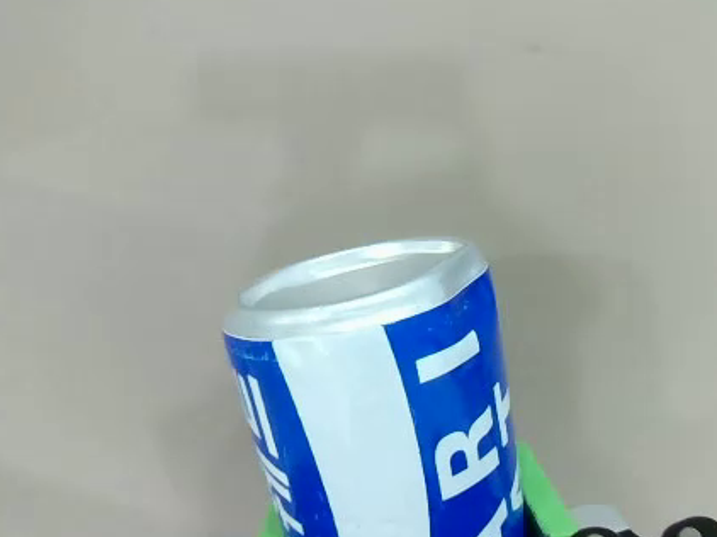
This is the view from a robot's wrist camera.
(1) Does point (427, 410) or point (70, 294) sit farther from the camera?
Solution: point (70, 294)
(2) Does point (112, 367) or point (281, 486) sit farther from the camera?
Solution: point (112, 367)
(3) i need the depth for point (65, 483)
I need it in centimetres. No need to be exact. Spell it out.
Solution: twenty centimetres
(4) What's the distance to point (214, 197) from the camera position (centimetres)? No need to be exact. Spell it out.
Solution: eighteen centimetres
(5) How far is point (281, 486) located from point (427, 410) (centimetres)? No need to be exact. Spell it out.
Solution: three centimetres
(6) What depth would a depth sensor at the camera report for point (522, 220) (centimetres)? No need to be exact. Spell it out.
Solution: nineteen centimetres
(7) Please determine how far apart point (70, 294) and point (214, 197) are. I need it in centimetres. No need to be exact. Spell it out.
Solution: six centimetres
